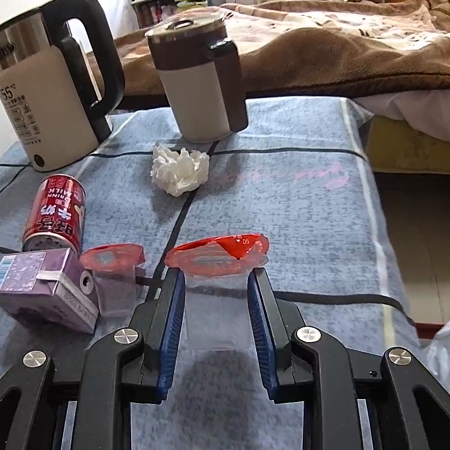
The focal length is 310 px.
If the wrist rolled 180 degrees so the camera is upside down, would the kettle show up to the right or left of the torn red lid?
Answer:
right
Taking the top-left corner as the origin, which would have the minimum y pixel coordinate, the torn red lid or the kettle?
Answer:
the kettle
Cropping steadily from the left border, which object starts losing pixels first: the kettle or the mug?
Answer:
the kettle
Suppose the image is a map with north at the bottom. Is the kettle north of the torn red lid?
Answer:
no
